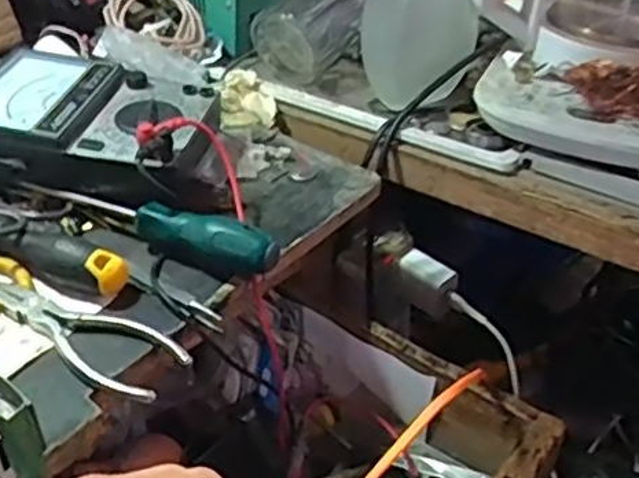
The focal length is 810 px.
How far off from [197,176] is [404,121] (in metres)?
0.168

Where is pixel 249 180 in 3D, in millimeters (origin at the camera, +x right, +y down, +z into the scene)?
(-50, -42, 573)

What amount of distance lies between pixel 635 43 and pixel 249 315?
34.7cm

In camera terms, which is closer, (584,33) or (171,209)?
(171,209)

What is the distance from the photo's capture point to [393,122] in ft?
2.003

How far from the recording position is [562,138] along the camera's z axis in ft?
1.803

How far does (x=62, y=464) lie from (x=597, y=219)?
1.190ft

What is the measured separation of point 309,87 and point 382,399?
258 mm

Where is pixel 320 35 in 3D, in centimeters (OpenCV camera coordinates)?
(0.1, -18.1, 71.2)

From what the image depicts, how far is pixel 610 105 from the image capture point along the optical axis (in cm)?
55.7

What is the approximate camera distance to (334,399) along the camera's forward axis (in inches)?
24.28

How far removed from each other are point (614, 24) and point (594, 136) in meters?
0.128

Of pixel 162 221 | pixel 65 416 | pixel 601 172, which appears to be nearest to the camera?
pixel 65 416

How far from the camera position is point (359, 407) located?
603mm

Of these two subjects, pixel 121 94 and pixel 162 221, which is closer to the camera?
pixel 162 221

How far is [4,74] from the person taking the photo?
22.08 inches

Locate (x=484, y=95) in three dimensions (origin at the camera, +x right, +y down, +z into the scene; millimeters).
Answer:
(118, -103, 582)

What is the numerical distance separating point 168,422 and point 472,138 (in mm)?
301

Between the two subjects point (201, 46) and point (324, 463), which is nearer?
point (324, 463)

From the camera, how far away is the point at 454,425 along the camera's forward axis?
56.3 centimetres

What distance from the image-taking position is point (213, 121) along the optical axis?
0.597 metres

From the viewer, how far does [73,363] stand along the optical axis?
0.426 metres

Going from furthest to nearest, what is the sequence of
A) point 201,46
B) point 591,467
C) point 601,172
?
1. point 591,467
2. point 201,46
3. point 601,172
